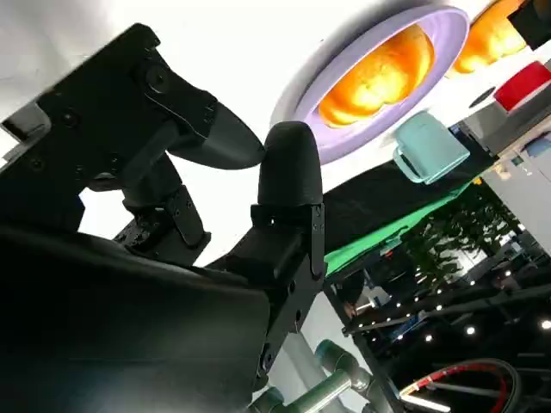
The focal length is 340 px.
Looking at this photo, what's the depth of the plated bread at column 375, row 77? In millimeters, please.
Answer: It's roughly 250 mm from the lens.
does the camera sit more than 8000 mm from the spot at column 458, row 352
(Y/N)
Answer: N
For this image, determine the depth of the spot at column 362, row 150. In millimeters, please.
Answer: That's 525 mm.
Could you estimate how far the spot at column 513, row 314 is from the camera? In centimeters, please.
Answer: 413.6 cm.
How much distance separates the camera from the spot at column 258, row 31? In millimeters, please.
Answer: Estimated at 197 mm.
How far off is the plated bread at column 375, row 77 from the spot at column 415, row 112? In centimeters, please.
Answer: approx 29.8 cm
